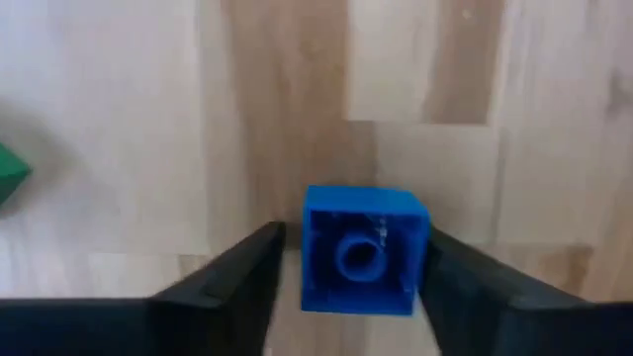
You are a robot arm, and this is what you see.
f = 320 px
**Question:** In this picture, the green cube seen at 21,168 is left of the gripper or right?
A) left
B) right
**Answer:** A) left

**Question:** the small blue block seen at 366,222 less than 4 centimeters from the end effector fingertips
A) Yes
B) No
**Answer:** A) Yes

